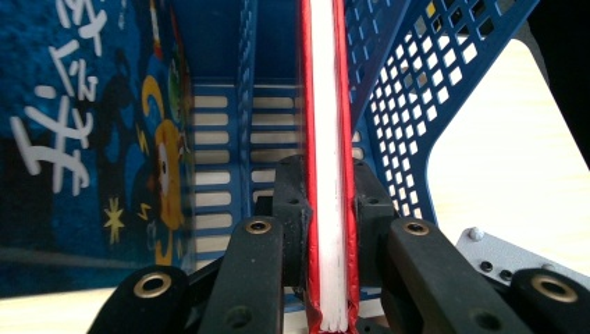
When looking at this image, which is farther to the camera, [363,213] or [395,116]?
[395,116]

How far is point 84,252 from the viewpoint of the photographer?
3.85 inches

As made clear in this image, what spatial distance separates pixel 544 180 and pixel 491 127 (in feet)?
0.334

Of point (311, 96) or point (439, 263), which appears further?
point (311, 96)

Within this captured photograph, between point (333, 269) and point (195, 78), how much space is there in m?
0.332

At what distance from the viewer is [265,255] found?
6.5cm

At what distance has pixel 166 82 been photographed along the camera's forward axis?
0.719ft

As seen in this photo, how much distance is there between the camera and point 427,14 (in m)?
0.269

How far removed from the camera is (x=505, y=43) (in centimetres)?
19.6

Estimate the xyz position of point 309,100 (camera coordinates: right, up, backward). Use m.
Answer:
(0.005, 0.020, -0.094)

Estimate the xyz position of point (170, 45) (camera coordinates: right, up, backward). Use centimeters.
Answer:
(-9.9, 9.7, -24.0)

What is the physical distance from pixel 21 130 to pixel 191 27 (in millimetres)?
246

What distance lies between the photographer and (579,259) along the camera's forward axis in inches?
15.28

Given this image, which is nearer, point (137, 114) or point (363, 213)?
point (363, 213)

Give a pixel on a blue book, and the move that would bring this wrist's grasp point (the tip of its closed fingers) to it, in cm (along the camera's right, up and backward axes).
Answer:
(85,139), offset (-8.1, 1.7, 1.0)

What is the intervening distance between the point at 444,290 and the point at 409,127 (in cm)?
32.8

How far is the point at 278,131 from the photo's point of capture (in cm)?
36.6

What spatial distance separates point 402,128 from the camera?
1.025ft
